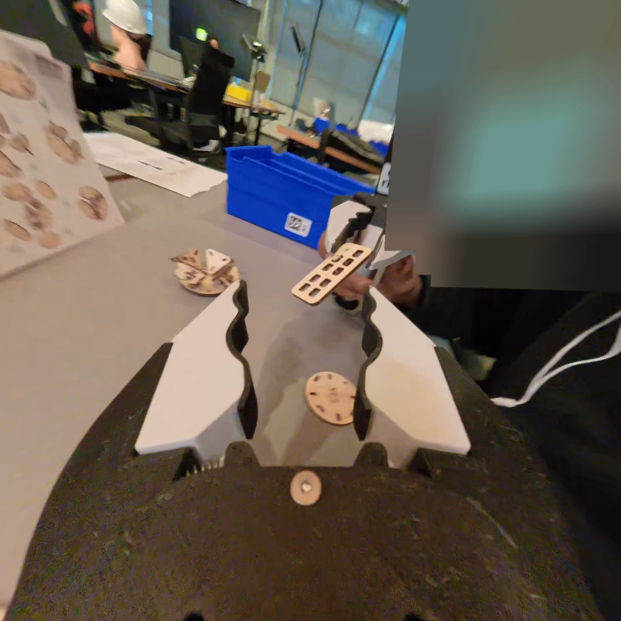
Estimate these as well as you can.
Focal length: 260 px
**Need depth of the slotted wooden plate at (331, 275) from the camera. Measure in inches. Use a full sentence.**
The camera sees the slotted wooden plate at (331, 275) at a depth of 6 inches.

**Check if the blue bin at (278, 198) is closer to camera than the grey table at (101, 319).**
no

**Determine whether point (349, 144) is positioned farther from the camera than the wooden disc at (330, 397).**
yes

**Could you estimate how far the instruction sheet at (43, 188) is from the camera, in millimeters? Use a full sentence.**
The instruction sheet at (43, 188) appears at a camera distance of 249 millimeters.

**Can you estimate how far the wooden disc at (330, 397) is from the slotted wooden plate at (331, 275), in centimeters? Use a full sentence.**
A string stretched from the slotted wooden plate at (331, 275) to the wooden disc at (330, 397) would measure 12 centimeters.

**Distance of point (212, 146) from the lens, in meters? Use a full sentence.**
Seen from the camera, point (212, 146) lies at a depth of 2.22 meters.

